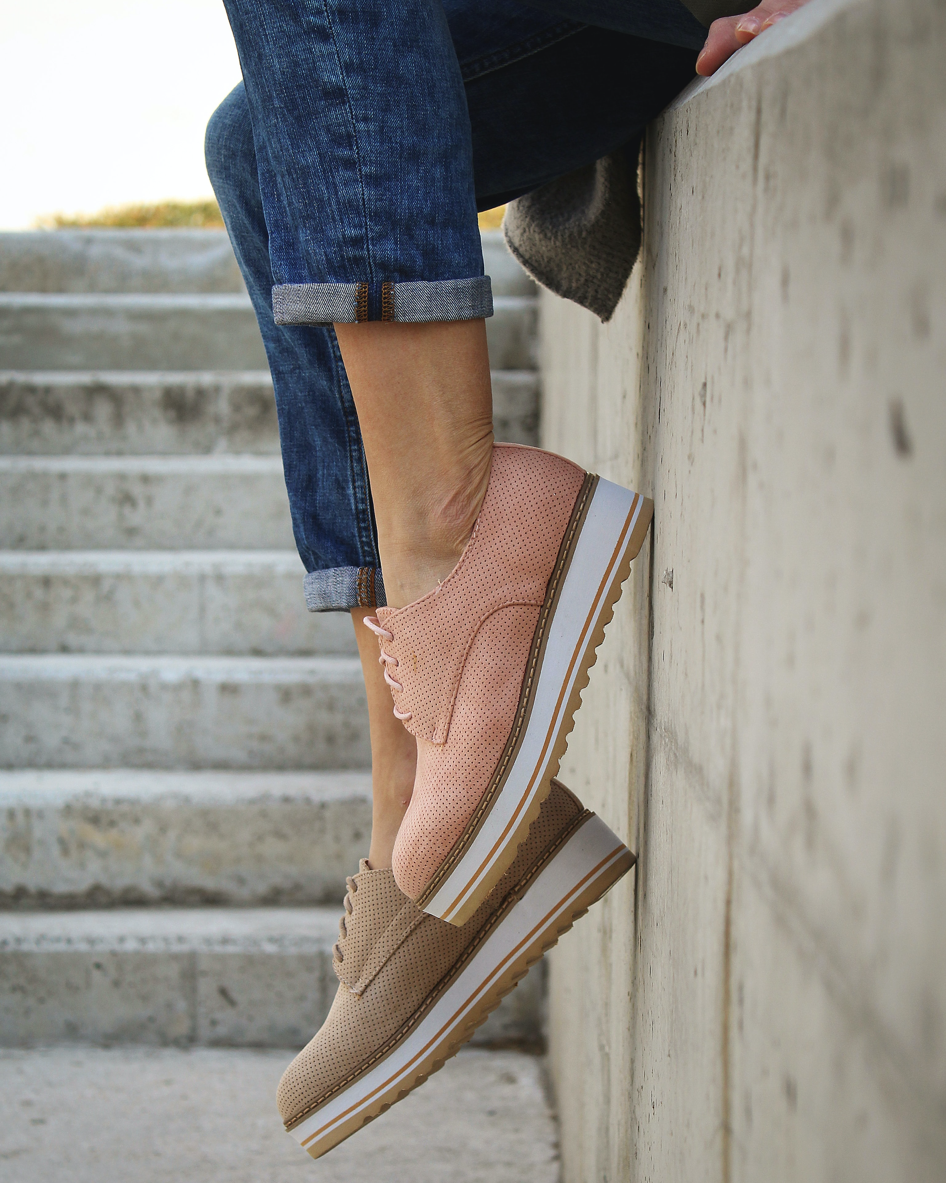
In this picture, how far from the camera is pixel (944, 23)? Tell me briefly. Approximately 50.4 cm.
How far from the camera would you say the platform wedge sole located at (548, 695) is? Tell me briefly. Its depth is about 84.2 cm.
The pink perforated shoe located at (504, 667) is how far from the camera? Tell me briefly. Its depth is about 83.7 cm.
